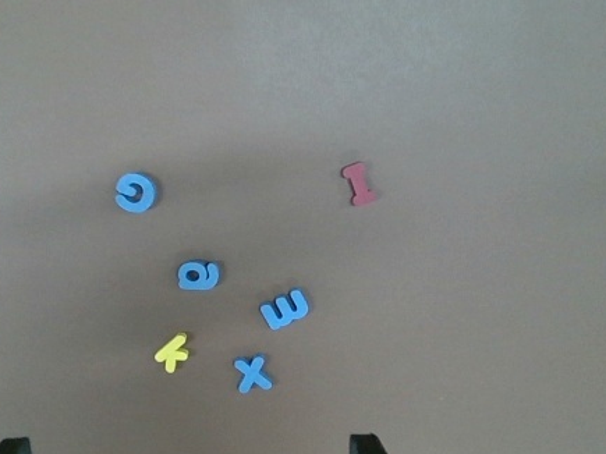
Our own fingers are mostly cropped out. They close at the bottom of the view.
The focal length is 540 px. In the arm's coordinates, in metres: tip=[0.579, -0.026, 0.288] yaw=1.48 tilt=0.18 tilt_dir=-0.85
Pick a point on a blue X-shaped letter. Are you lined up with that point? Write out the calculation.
Blue X-shaped letter: pixel (250, 366)
Spot straight below the gripper: (253, 235)
Offset right in the image: about -0.003 m
Offset up in the image: about -0.116 m
Image right, in the arm's axes = (cos(yaw), sin(yaw)) = (cos(1.48), sin(1.48)) = (0.091, 0.996)
Image up, in the arm's axes = (-sin(yaw), cos(yaw)) = (-0.996, 0.091)
Move = offset right * image right + offset up * image up = -0.003 * (0.091, 0.996) + (-0.116) * (-0.996, 0.091) = (0.115, -0.014) m
New position = tip + move = (0.579, -0.026) + (0.115, -0.014) = (0.694, -0.040) m
Distance to move = sqrt(0.115^2 + (-0.014)^2) = 0.116 m
Lined up (within 0.02 m)? 0.116 >= 0.02, so no
